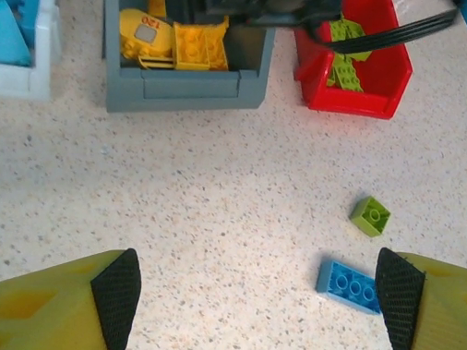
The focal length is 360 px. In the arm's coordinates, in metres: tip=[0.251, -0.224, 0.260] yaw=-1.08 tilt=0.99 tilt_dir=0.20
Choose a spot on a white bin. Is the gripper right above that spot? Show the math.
White bin: pixel (5, 78)
Spot straight below the gripper: (141, 298)
Error right in the picture: about -0.137 m
Error up in the picture: about 0.159 m
Picture right, in the arm's axes = (cos(yaw), sin(yaw)) = (cos(-1.08), sin(-1.08)) = (0.471, -0.882)
Picture up, in the arm's axes = (-sin(yaw), cos(yaw)) = (0.882, 0.471)
Move = error right * picture right + error up * picture up = -0.137 * (0.471, -0.882) + 0.159 * (0.882, 0.471) = (0.076, 0.196) m
Goal = tip + move = (0.251, -0.224) + (0.076, 0.196) = (0.327, -0.028) m
Length of the move = sqrt(0.076^2 + 0.196^2) = 0.210 m
Lined up (within 0.02 m)? 0.210 >= 0.02, so no
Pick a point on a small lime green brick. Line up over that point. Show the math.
Small lime green brick: pixel (370, 215)
Spot straight below the gripper: (141, 298)
Error right in the picture: about 0.228 m
Error up in the picture: about 0.088 m
Picture right, in the arm's axes = (cos(yaw), sin(yaw)) = (cos(-1.08), sin(-1.08)) = (0.471, -0.882)
Picture up, in the arm's axes = (-sin(yaw), cos(yaw)) = (0.882, 0.471)
Move = error right * picture right + error up * picture up = 0.228 * (0.471, -0.882) + 0.088 * (0.882, 0.471) = (0.185, -0.160) m
Goal = tip + move = (0.251, -0.224) + (0.185, -0.160) = (0.436, -0.384) m
Length of the move = sqrt(0.185^2 + (-0.160)^2) = 0.245 m
Lined up before moving (within 0.02 m)? 0.245 >= 0.02, so no
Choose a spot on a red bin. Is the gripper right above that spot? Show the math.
Red bin: pixel (355, 102)
Spot straight below the gripper: (141, 298)
Error right in the picture: about 0.213 m
Error up in the picture: about 0.220 m
Picture right, in the arm's axes = (cos(yaw), sin(yaw)) = (cos(-1.08), sin(-1.08)) = (0.471, -0.882)
Picture up, in the arm's axes = (-sin(yaw), cos(yaw)) = (0.882, 0.471)
Move = error right * picture right + error up * picture up = 0.213 * (0.471, -0.882) + 0.220 * (0.882, 0.471) = (0.294, -0.084) m
Goal = tip + move = (0.251, -0.224) + (0.294, -0.084) = (0.545, -0.308) m
Length of the move = sqrt(0.294^2 + (-0.084)^2) = 0.306 m
Lined up (within 0.02 m)? 0.306 >= 0.02, so no
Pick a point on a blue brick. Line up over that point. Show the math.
Blue brick: pixel (351, 286)
Spot straight below the gripper: (141, 298)
Error right in the picture: about 0.196 m
Error up in the picture: about 0.015 m
Picture right, in the arm's axes = (cos(yaw), sin(yaw)) = (cos(-1.08), sin(-1.08)) = (0.471, -0.882)
Picture up, in the arm's axes = (-sin(yaw), cos(yaw)) = (0.882, 0.471)
Move = error right * picture right + error up * picture up = 0.196 * (0.471, -0.882) + 0.015 * (0.882, 0.471) = (0.106, -0.166) m
Goal = tip + move = (0.251, -0.224) + (0.106, -0.166) = (0.357, -0.390) m
Length of the move = sqrt(0.106^2 + (-0.166)^2) = 0.197 m
Lined up before moving (within 0.02 m)? 0.197 >= 0.02, so no
